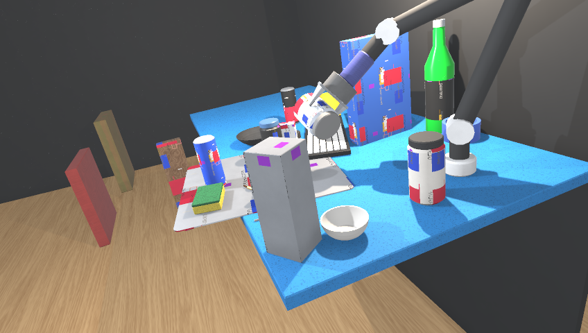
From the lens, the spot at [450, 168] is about 76 cm away.
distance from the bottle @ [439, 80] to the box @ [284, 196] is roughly 64 cm
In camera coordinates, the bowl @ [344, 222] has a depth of 66 cm.
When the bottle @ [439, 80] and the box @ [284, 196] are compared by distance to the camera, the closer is the box.
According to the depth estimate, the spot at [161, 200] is 278 cm from the camera.
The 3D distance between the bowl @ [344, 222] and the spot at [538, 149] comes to 51 cm.
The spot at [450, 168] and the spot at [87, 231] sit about 257 cm from each other.
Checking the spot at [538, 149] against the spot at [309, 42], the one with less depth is the spot at [538, 149].
